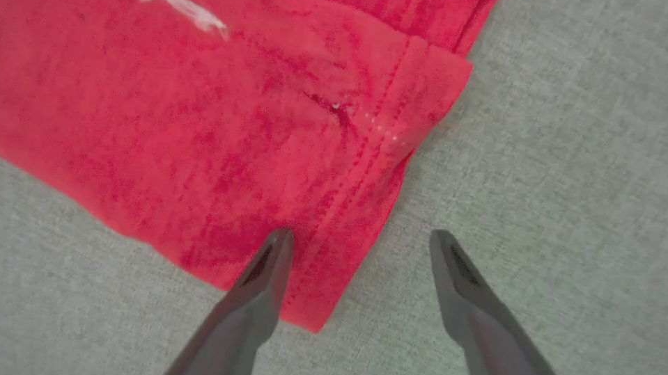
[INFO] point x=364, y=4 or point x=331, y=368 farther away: Point x=331, y=368
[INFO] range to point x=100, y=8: 4.0 inches
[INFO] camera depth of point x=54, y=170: 4.5 inches
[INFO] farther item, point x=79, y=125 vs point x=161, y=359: Point x=161, y=359
